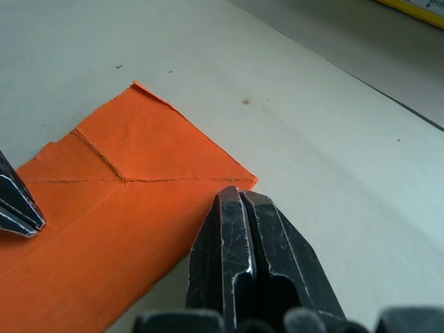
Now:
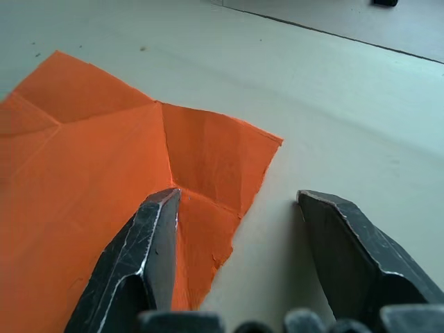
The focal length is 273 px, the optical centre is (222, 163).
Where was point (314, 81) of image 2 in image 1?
out of view
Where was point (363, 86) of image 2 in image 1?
out of view
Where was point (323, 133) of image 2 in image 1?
out of view
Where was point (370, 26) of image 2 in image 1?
out of view
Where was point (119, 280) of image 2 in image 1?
on the gripper
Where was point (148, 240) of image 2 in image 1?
on the gripper
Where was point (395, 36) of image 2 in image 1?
out of view
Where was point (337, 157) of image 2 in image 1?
out of view
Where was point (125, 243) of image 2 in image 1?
on the gripper
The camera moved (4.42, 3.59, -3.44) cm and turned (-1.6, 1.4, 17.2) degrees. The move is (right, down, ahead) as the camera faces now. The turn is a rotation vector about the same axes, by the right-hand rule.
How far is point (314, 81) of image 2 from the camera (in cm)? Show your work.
In image 1: out of view, so can't triangulate
Depth by eye ≈ 13.8 cm
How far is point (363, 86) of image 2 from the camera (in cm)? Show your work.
In image 1: out of view, so can't triangulate
Depth by eye ≈ 13.3 cm
